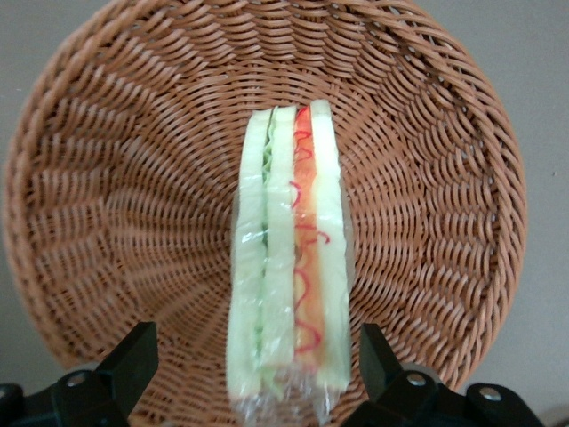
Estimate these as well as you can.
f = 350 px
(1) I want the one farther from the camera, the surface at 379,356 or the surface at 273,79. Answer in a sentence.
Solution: The surface at 273,79 lies farther out.
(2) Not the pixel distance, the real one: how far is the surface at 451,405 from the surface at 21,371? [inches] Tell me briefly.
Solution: roughly 12.5 inches
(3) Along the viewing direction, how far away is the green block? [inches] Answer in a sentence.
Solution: I can't answer that: there isn't a green block in the photo.
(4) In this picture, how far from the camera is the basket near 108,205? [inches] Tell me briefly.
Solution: Roughly 9.2 inches from the viewpoint.
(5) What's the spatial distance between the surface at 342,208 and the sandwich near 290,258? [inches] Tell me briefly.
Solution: approx 1.4 inches
